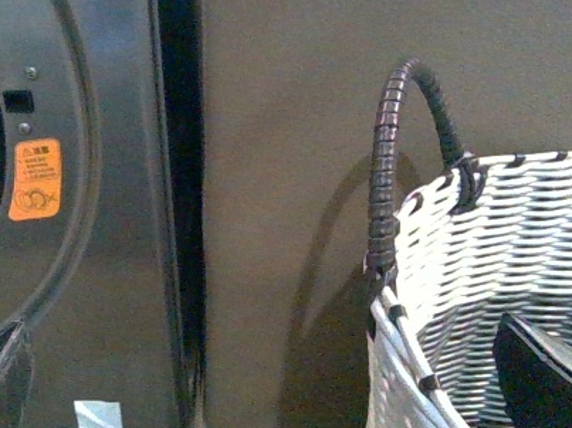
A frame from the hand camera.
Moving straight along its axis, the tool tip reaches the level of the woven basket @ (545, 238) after 0.266 m.
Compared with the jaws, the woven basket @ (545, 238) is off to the right.
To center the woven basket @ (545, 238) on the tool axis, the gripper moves 0.239 m to the right and 0.154 m down.
